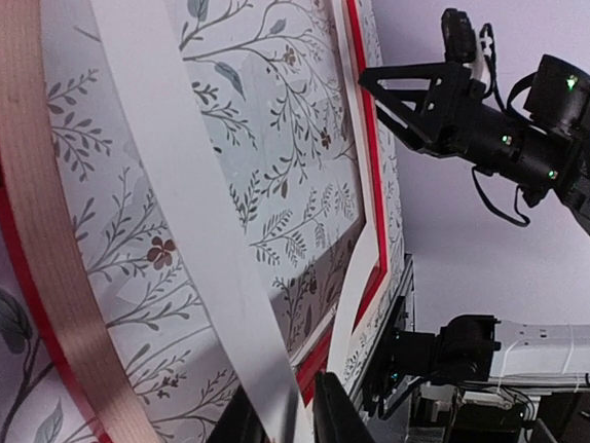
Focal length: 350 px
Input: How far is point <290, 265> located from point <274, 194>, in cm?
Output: 4.8cm.
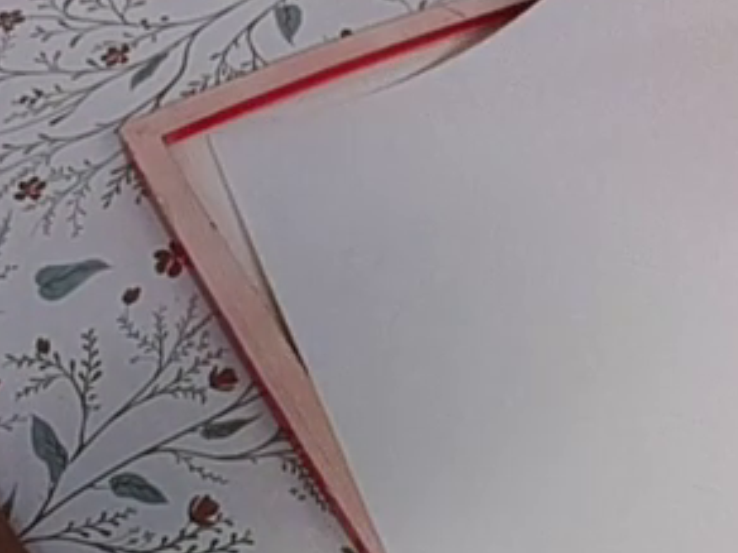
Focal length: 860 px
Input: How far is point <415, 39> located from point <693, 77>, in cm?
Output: 14.6cm.
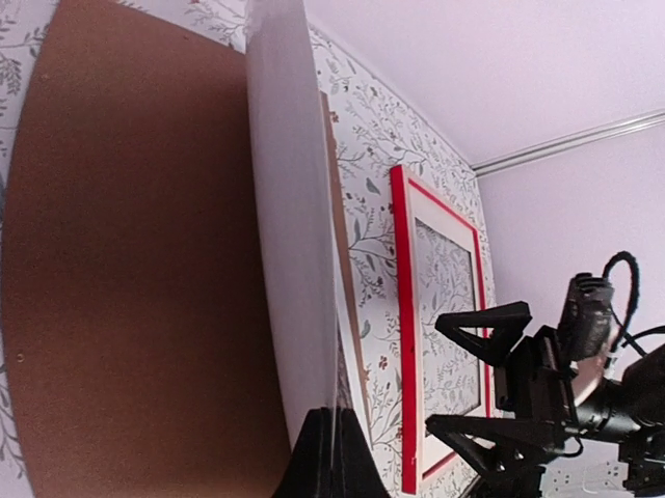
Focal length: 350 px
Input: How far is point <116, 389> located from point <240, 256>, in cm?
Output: 13.1cm.
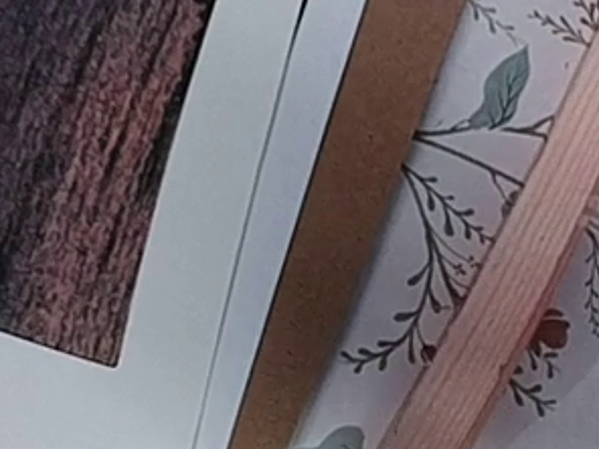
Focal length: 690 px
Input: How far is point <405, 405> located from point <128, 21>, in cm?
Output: 13.3cm.
